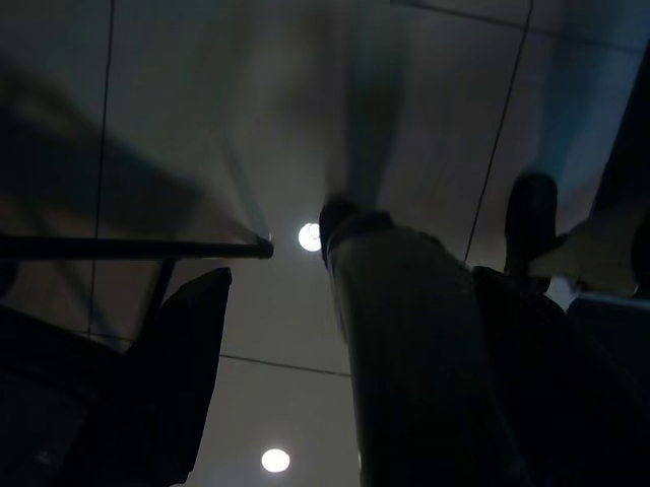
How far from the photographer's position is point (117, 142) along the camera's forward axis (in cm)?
58.6

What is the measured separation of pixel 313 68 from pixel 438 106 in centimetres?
18.6

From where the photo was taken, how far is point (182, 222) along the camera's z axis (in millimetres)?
607

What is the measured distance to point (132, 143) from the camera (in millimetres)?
587

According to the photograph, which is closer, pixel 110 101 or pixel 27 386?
pixel 27 386

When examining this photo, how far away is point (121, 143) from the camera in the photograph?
0.587 meters

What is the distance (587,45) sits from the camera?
58.4cm

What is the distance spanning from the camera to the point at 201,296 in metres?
0.093

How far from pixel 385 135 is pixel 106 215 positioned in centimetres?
43.1

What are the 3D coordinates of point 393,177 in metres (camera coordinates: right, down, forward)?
(0.093, -0.100, 0.622)

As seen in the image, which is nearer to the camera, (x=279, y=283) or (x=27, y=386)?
(x=27, y=386)

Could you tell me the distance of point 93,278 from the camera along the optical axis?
605 mm

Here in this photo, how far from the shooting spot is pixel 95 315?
61.2 centimetres

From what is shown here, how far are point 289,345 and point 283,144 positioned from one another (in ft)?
1.017

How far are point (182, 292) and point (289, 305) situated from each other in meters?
0.554

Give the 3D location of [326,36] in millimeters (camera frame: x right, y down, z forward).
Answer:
(-7, -286, 565)

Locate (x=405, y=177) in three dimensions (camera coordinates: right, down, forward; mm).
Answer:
(111, -100, 621)

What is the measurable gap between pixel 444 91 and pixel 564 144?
0.200 m

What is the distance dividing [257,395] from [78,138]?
1.503ft

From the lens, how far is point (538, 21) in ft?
1.874
